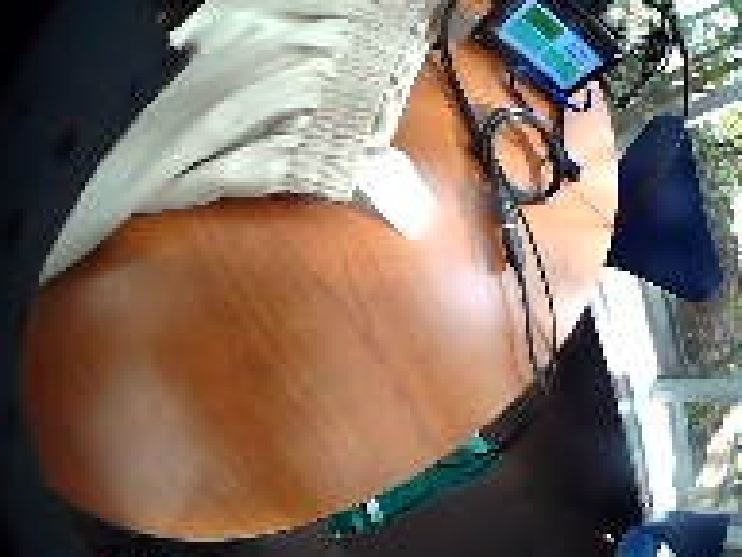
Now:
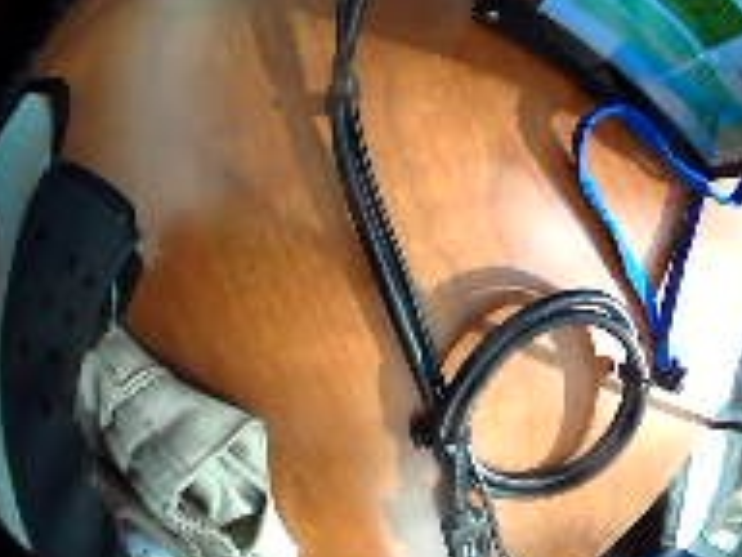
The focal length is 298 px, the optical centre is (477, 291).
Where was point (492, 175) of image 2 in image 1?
[482, 81]
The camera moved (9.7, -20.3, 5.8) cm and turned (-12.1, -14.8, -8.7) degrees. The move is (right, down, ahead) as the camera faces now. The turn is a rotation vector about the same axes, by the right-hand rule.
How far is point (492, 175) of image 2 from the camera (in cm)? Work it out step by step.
Same point in image 1: (482, 81)
Lens distortion: too large to triangulate
Estimated depth ≈ 14.7 cm
